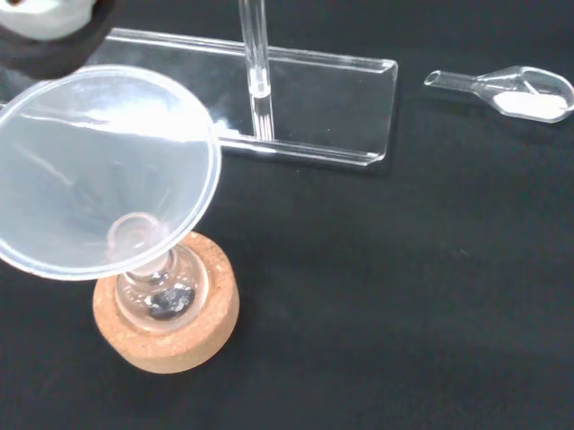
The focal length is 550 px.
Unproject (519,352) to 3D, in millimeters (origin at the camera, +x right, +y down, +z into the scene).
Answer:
(133, 79, 320)

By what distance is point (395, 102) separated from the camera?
42.2 centimetres

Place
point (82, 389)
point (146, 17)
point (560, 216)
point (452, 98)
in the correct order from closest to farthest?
point (82, 389) → point (560, 216) → point (452, 98) → point (146, 17)

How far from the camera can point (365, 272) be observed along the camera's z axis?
34.9cm

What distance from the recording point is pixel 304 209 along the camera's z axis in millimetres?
376

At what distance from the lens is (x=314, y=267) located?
353 millimetres

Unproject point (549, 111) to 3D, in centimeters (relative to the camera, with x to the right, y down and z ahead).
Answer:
(19.1, -7.7, 40.6)

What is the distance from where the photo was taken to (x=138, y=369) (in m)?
0.323

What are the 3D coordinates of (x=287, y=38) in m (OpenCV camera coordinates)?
(-0.002, -0.150, 0.463)

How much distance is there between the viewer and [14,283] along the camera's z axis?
1.163 feet

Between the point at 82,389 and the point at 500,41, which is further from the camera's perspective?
the point at 500,41

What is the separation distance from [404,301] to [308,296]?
0.059m

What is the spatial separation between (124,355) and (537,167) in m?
0.293

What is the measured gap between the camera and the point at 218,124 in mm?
417

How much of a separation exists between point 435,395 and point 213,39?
328 mm

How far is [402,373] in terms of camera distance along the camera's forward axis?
12.46 inches

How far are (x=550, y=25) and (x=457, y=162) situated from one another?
0.565ft

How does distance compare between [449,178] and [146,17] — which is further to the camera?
[146,17]

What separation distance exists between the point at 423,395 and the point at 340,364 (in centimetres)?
4.9

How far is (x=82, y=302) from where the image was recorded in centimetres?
34.6

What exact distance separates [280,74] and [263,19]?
0.226ft

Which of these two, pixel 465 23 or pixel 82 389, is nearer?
pixel 82 389

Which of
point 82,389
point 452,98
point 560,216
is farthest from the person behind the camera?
point 452,98
